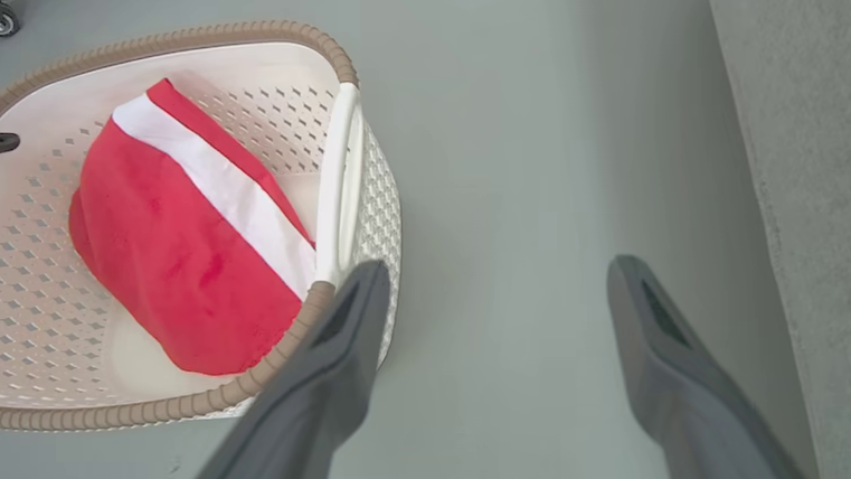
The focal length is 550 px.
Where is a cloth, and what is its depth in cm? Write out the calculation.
Pixel: (191, 240)
Endpoints: (117, 299), (262, 166)
Size in the image = √((262 - 117)² + (299 - 166)²) = 197 px
Real size ≈ 14.9 cm
Distance = focal length · real size / size in the image = 550 · 14.9 / 197 = 41.6 cm
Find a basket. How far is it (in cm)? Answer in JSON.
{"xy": [17, 351], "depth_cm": 36.6}
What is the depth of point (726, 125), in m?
0.415
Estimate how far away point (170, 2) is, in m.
0.622
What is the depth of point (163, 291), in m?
0.393
